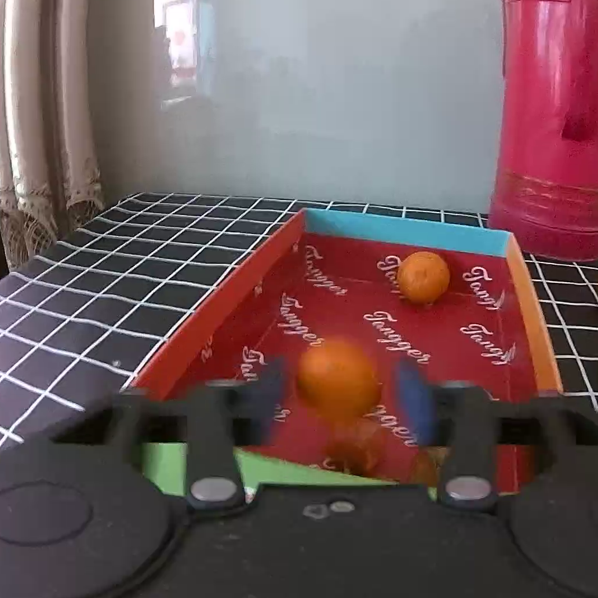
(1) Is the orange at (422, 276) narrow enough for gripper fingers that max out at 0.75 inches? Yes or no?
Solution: No
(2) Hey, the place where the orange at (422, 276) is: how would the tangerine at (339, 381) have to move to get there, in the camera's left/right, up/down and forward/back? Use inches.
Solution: Right by 2 inches, up by 1 inch, forward by 7 inches
